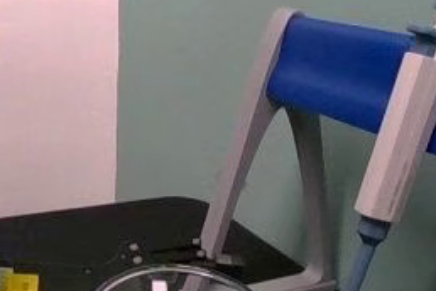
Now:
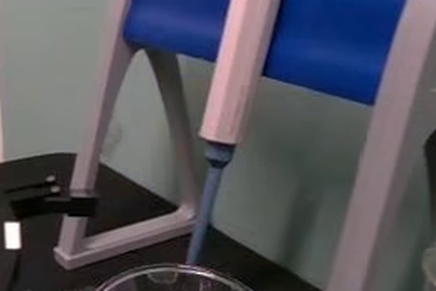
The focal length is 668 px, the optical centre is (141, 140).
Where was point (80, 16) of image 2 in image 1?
[210, 62]
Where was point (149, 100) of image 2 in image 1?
[278, 154]
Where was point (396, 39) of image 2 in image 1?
out of view
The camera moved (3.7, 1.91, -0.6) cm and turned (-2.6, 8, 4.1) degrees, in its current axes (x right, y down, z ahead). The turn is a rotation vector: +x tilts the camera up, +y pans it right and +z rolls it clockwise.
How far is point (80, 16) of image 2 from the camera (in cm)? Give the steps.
Match in image 1: (210, 62)
Lens distortion: small
Corrected for the turn = (210, 62) rotated by (2.6, -8, -4.1) degrees = (110, 30)
Disparity in x = 110 - 80 = 30 px
Pixels from centre = 110 - 141 = -31 px
Depth = (focal length * move right - pixels from centre * move ahead) / disparity = (668 * 3.7 - (-31) * (-0.6)) / 30 = (2471.6 - 18.6) / 30 = 2453 / 30 = 81.8 cm
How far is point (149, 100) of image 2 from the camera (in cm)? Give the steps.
Match in image 1: (278, 154)
Lens distortion: small
Corrected for the turn = (278, 154) rotated by (2.6, -8, -4.1) degrees = (183, 117)
Disparity in x = 183 - 149 = 34 px
Pixels from centre = 183 - 141 = 42 px
Depth = (focal length * move right - pixels from centre * move ahead) / disparity = (668 * 3.7 - 42 * (-0.6)) / 34 = (2471.6 - (-25.2)) / 34 = 2496.8 / 34 = 73.4 cm
